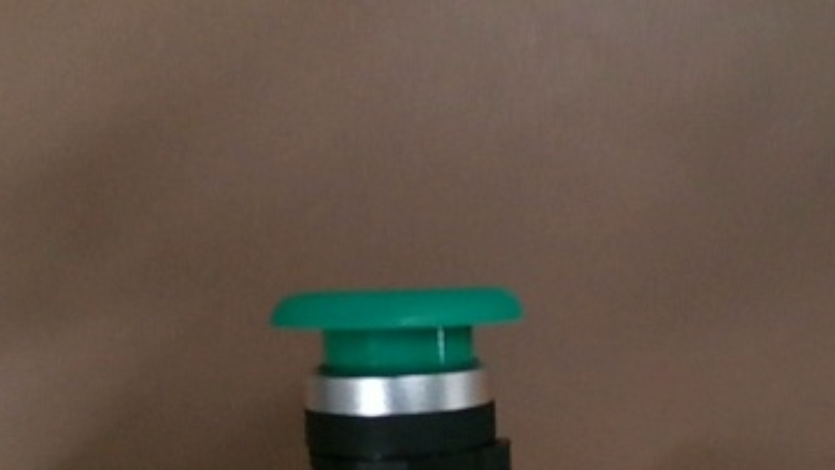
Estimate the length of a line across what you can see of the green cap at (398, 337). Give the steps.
True span ≈ 1.2 cm
Edges: (397, 292), (399, 373)
Apparent span = √((399 - 397)² + (373 - 292)²) = 81 px
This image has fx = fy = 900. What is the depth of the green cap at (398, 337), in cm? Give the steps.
Depth = focal length × true span / apparent span = 900 × 1.2 / 81 = 13.3 cm
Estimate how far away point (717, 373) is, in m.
0.371
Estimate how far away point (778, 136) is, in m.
0.360
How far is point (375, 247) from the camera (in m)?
0.353
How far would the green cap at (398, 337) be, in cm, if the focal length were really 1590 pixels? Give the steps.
Depth = focal length × true span / apparent span = 1590 × 1.2 / 81 = 23.6 cm
